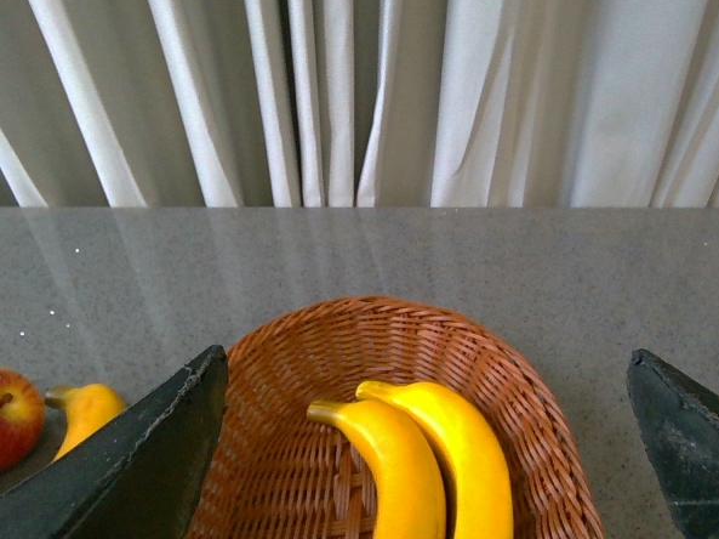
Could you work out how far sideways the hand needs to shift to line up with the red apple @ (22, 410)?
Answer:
26.7 cm to the left
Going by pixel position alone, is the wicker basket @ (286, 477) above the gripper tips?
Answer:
no
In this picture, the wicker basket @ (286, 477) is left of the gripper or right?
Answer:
left
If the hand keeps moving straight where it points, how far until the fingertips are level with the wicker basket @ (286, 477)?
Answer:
12.4 cm
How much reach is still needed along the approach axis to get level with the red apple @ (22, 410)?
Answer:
16.0 cm
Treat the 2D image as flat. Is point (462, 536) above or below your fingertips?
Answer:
below
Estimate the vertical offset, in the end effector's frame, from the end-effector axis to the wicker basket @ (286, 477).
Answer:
21.7 cm down
